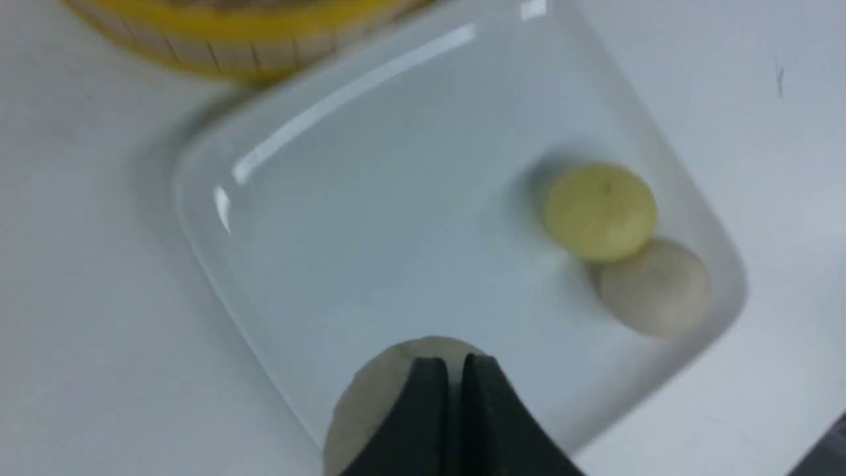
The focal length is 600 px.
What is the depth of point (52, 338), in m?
0.272
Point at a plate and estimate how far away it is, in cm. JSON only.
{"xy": [359, 189], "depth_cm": 30.2}
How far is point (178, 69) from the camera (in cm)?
29.4
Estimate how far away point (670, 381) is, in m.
0.327
